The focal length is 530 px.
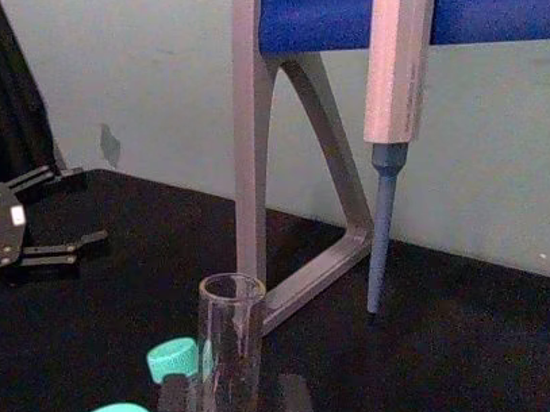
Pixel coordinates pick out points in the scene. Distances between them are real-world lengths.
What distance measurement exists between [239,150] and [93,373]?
0.676 feet

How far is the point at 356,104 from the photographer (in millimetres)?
477

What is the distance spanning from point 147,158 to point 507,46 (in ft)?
1.69

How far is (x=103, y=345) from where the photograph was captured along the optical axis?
0.43 meters

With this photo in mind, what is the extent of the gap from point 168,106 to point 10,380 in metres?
0.39

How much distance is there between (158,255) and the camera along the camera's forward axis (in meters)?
0.56

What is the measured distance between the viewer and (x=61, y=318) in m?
0.47

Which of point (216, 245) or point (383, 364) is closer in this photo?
point (383, 364)

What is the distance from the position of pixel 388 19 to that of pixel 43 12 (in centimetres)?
69.1

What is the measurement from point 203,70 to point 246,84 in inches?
10.23

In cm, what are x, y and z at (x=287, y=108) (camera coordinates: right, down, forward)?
(1.1, -9.6, 53.8)

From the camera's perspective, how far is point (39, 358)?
424mm

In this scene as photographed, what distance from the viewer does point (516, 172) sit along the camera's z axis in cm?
40.9

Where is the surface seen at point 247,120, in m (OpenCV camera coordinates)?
(-0.019, -0.057, 0.361)

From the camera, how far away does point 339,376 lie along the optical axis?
1.173 feet

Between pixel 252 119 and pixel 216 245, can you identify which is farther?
pixel 216 245

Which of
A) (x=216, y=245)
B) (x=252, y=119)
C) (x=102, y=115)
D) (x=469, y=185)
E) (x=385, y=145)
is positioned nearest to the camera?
(x=385, y=145)

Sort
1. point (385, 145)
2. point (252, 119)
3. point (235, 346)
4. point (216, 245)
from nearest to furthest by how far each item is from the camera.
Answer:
1. point (235, 346)
2. point (385, 145)
3. point (252, 119)
4. point (216, 245)

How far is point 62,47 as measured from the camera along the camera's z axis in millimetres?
787

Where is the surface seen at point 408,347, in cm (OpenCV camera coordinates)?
(9.1, 9.7, 37.4)

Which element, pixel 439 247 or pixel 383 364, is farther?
pixel 439 247

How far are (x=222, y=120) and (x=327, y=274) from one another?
0.25 m

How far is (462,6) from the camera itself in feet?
0.84
